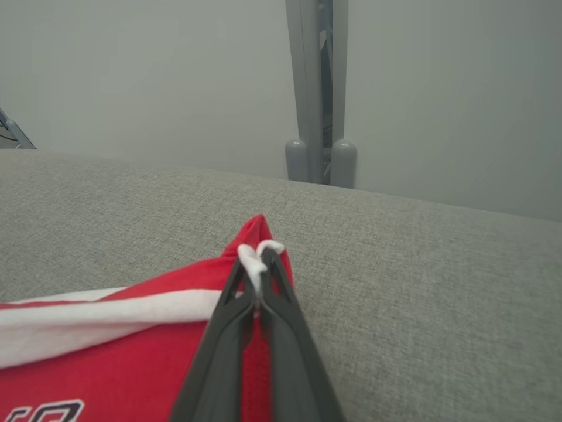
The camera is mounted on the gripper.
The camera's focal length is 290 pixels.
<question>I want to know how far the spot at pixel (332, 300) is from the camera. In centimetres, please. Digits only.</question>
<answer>13.4</answer>
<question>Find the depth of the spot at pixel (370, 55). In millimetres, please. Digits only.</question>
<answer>358</answer>
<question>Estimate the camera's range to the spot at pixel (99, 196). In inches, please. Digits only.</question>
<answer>9.3</answer>
